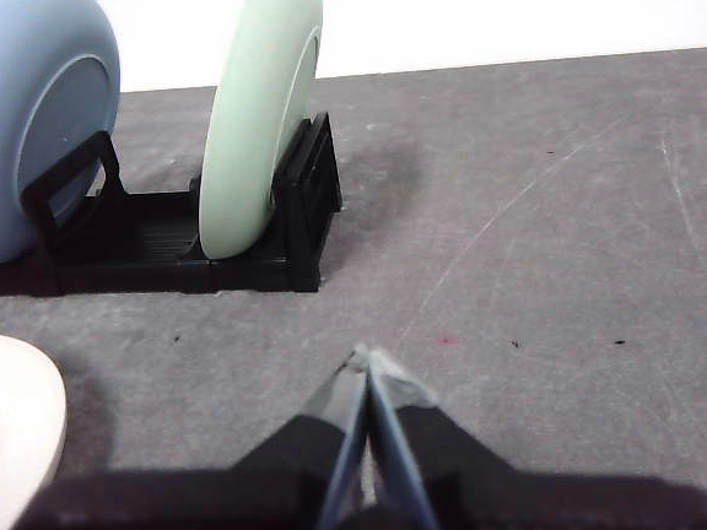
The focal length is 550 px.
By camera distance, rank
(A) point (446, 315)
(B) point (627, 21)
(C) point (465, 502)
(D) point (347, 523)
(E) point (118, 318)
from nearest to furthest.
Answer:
(C) point (465, 502) → (D) point (347, 523) → (A) point (446, 315) → (E) point (118, 318) → (B) point (627, 21)

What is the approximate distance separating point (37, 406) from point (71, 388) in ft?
0.116

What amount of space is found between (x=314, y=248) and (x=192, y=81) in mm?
535

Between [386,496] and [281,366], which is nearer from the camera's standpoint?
[386,496]

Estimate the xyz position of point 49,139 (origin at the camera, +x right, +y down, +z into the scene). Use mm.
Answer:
(-194, -81, 360)

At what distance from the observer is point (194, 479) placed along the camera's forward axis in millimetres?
57

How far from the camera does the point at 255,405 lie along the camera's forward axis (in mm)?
285

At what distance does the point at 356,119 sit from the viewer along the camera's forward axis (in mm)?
605

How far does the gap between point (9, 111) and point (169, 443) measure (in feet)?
0.657

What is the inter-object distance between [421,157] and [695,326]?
278mm

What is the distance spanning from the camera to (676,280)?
323 millimetres

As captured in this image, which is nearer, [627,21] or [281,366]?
[281,366]

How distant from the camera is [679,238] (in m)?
0.356

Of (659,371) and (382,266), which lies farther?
(382,266)

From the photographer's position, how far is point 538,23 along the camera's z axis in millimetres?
685

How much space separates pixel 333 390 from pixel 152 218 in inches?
15.37

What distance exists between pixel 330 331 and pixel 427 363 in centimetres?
6.2

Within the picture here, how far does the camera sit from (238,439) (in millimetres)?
269

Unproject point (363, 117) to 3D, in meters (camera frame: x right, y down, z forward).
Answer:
(0.012, -0.164, 0.609)

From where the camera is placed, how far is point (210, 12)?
72.9 centimetres

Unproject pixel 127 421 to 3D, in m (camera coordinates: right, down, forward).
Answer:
(-0.115, 0.080, 0.287)

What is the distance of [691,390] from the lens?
10.20 inches

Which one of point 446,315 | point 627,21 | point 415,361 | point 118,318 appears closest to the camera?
point 415,361
